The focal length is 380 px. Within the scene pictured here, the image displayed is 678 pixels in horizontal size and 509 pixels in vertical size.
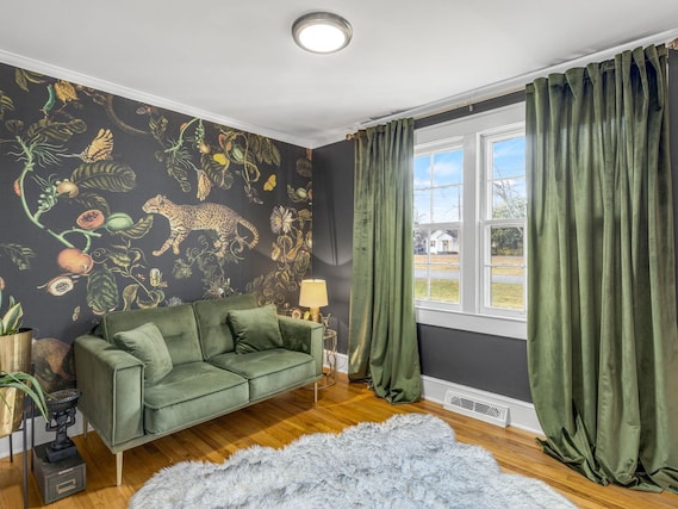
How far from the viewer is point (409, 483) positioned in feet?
7.00

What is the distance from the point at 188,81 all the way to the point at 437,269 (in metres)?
2.55

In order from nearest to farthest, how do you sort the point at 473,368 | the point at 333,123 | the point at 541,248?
the point at 541,248, the point at 473,368, the point at 333,123

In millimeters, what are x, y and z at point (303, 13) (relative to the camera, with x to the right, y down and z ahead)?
(-193, -1295, 2045)

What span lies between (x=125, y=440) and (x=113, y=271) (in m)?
1.30

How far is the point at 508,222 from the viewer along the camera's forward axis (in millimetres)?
3007

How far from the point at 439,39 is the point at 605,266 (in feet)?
5.61

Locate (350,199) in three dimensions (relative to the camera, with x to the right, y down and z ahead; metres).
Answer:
(0.13, -0.59, 4.07)

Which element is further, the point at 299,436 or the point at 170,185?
the point at 170,185

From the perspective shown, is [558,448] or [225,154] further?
[225,154]

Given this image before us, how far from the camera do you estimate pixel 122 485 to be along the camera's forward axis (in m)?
2.13

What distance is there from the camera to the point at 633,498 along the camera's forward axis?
2084 mm

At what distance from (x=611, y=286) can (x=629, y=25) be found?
4.90ft

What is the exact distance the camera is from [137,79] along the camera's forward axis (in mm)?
2790

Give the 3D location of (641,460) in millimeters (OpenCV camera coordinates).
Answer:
(1773, 1208, 2248)

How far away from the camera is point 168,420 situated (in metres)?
2.30

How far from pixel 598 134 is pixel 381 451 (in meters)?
2.45

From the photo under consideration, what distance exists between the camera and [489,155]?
3.13 metres

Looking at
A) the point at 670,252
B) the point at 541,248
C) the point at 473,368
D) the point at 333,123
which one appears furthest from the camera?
the point at 333,123

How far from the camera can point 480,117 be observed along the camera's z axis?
307 cm

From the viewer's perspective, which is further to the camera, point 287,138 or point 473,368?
point 287,138

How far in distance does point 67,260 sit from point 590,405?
143 inches

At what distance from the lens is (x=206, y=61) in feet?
8.37
